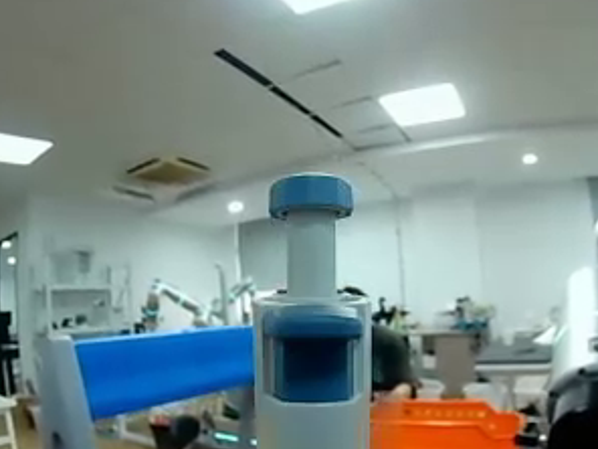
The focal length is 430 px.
What's the range from the camera to the surface at (x=455, y=27)? [cm] Round it.
232 cm, roughly.
What's the 3D distance the surface at (x=455, y=27) to the surface at (x=312, y=85)? [cm] Round it.
Roughly 113 cm.
Given the surface at (x=360, y=100) and the surface at (x=188, y=278), return the one farther from the camera.
The surface at (x=188, y=278) lies farther out.
From where this photo was taken, how far away is the surface at (x=124, y=128)? [cm] Round it.
Around 334 cm.
Can you tell how much farther the camera is from the surface at (x=312, y=85) than from the surface at (x=29, y=43)? [cm] Round it.
About 105 cm further away.
distance from camera to the surface at (x=168, y=409)? [cm] Round it.
About 293 cm from the camera.
Please give distance of the surface at (x=168, y=409) from the surface at (x=360, y=100). [cm] Round it.
About 282 cm apart.
Roughly how far is the surface at (x=188, y=278) from the surface at (x=29, y=43) in the actual scene? [cm] Round it.
443 cm or so.
